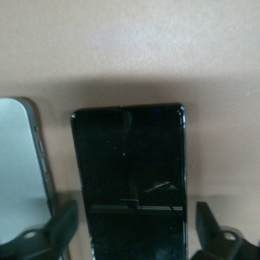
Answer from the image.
depth to the black phone near [131, 174]: 14 centimeters.
in-plane offset from the gripper axis to the black phone near [131, 174]: Left by 0 centimeters, then up by 3 centimeters.
